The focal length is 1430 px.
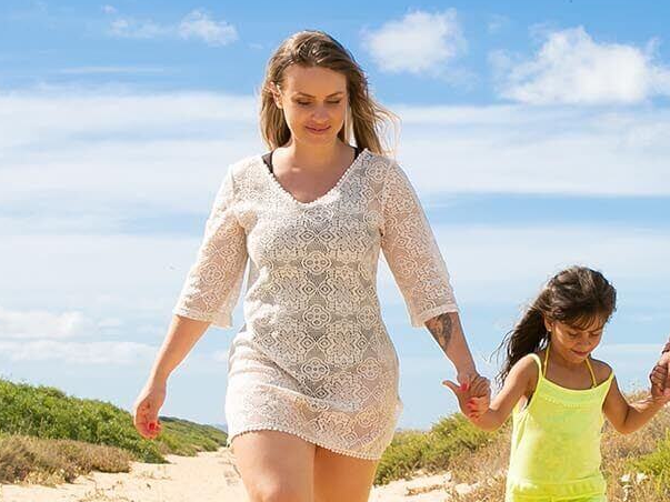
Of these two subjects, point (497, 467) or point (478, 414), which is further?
point (497, 467)

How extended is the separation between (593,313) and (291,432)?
3.83 feet

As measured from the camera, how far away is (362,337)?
4474mm

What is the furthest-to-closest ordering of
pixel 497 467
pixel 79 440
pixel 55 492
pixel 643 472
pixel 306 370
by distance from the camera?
pixel 79 440 → pixel 55 492 → pixel 497 467 → pixel 643 472 → pixel 306 370

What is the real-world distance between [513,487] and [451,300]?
743 mm

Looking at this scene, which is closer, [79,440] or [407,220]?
[407,220]

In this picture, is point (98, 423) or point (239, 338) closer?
point (239, 338)

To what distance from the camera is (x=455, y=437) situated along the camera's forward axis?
57.1 feet

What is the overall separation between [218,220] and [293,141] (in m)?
0.36

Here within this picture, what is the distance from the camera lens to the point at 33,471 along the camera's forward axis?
19026 millimetres

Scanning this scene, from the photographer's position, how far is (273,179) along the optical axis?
4666 millimetres

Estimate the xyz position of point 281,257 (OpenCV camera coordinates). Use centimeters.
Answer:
(-16, 2, 450)

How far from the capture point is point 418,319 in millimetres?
4654

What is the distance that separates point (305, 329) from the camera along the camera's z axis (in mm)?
4439

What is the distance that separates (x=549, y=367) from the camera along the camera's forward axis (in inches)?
194

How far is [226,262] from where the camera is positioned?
4.79 m

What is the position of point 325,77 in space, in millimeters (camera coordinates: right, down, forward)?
(-28, -548, 4563)

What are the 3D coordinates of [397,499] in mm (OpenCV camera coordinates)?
(657, 2603, 15095)

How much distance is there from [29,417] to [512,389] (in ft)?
80.8

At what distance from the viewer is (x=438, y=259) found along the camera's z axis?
183 inches

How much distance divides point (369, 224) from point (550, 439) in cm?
99

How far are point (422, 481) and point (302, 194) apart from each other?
476 inches

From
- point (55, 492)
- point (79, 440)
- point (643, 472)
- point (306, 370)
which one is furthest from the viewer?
point (79, 440)
